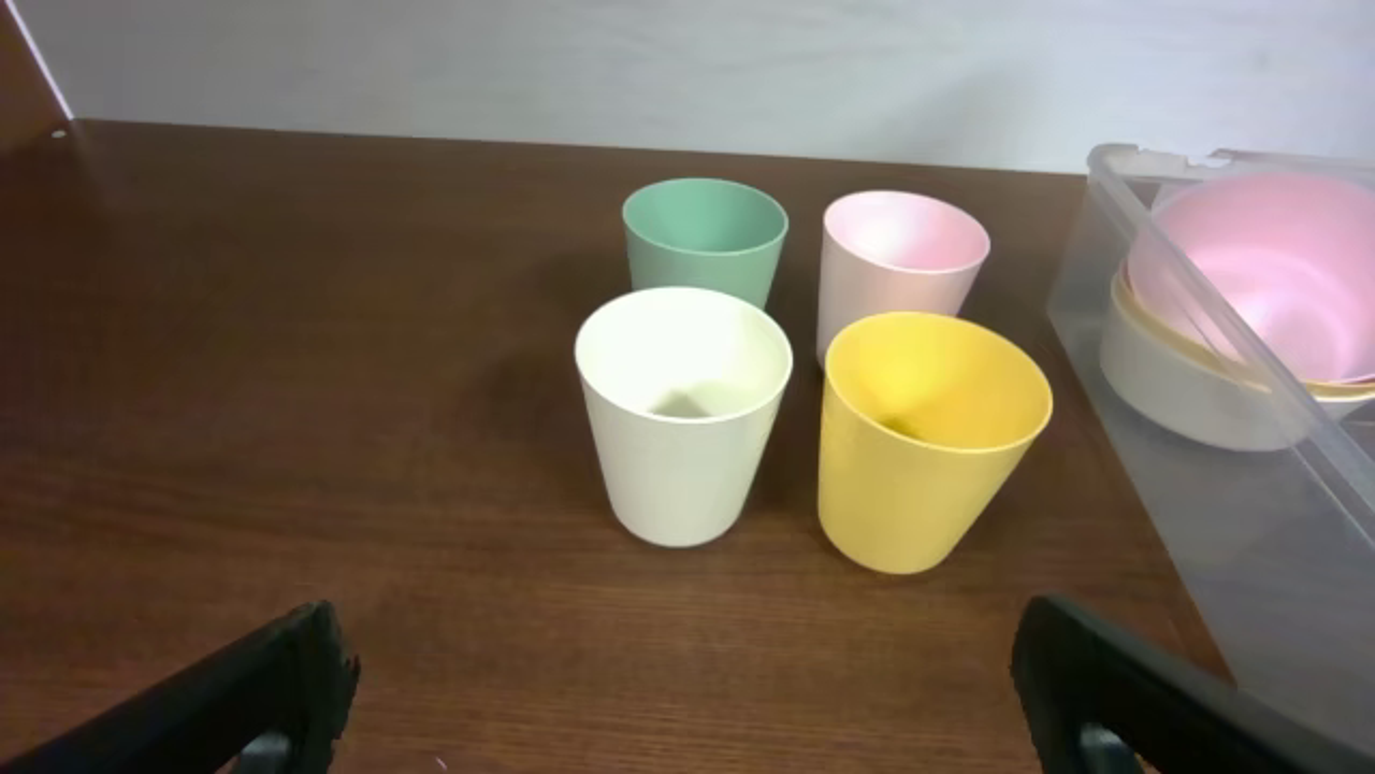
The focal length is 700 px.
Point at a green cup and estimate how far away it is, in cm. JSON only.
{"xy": [703, 224], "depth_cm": 36.6}
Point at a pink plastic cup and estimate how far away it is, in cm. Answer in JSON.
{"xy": [905, 244], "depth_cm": 36.0}
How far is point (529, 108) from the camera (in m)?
0.586
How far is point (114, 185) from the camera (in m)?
0.515
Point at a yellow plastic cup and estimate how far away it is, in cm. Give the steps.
Pixel: (937, 394)
Edge pixels: (827, 536), (980, 328)
Apparent size = √((980 − 827)² + (536 − 328)²) = 258 px
True size ≈ 10.2 cm
Depth = focal length × true size / apparent size = 700 × 10.2 / 258 = 27.7 cm
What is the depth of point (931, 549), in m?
0.268
